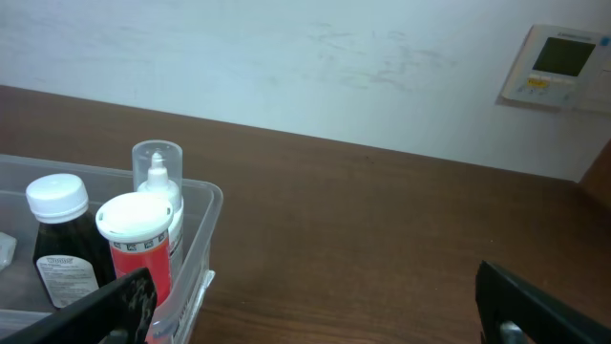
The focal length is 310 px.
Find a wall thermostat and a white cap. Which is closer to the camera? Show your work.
Wall thermostat: at (563, 55), depth ≈ 50.6 cm
White cap: at (55, 192), depth ≈ 19.1 cm
Comparison: 19.1 < 50.6
Closer to the camera: white cap
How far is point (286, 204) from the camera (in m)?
0.415
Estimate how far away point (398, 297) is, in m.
0.308
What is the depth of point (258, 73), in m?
0.570
